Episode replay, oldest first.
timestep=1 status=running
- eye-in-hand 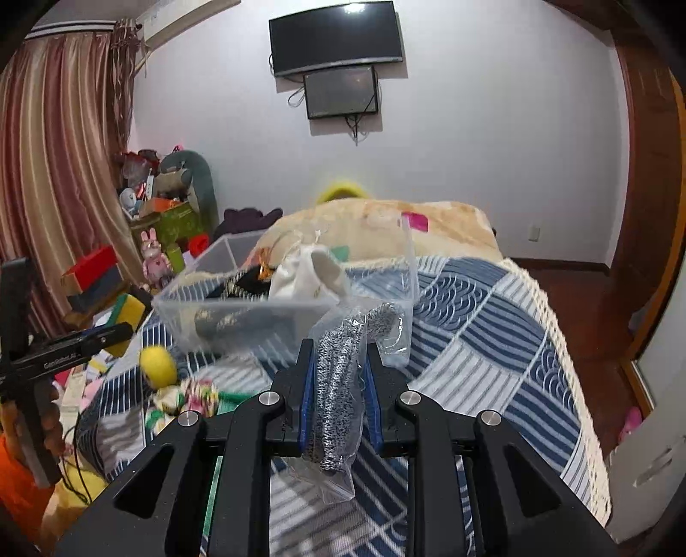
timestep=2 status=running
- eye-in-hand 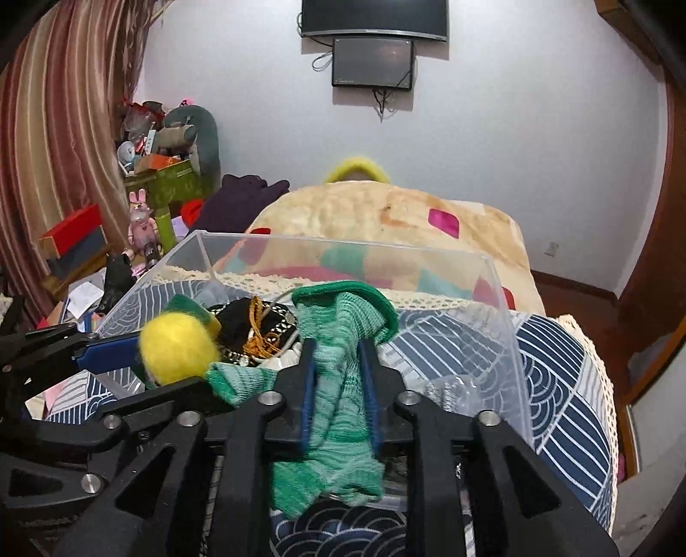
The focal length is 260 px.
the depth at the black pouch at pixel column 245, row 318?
167 millimeters, roughly.

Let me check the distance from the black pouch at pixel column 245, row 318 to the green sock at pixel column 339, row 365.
Around 95 millimeters.

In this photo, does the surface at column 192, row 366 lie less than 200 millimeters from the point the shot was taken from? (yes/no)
yes

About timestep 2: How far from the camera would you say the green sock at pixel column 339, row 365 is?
About 95 millimeters from the camera.

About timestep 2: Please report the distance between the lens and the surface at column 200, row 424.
Its depth is about 62 millimeters.

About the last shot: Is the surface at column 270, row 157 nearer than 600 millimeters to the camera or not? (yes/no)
no

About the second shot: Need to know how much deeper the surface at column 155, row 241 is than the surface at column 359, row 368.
It's 768 millimeters deeper.

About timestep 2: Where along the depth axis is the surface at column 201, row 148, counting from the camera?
1304 millimeters, roughly.

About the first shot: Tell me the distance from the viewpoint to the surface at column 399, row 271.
Maybe 336 millimeters.

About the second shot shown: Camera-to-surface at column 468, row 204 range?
676 millimeters or so.

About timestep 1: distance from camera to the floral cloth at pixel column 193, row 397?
Roughly 193 millimeters.

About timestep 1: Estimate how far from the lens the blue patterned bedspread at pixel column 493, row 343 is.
Close to 199 millimeters.

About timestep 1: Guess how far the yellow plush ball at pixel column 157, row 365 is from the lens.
Roughly 215 millimeters.

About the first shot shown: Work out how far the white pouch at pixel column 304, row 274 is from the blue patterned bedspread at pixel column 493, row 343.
About 176 millimeters, straight-line.

